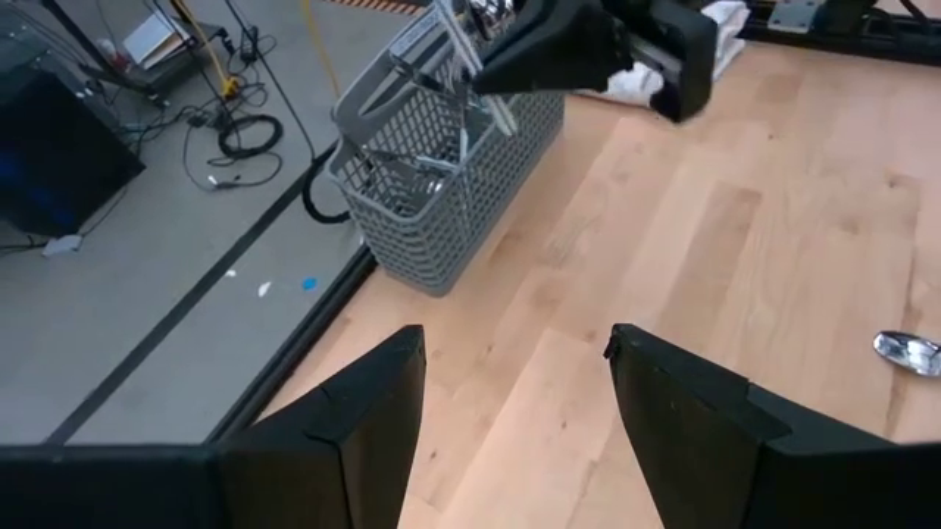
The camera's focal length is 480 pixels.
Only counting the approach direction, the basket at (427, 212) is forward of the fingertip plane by 12.2in.
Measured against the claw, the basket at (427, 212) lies left.
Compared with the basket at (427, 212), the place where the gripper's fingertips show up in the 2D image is lower.
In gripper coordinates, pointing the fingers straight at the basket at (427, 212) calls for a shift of 2.1in to the left and 1.6in down.
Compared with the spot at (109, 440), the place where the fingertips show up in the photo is higher.
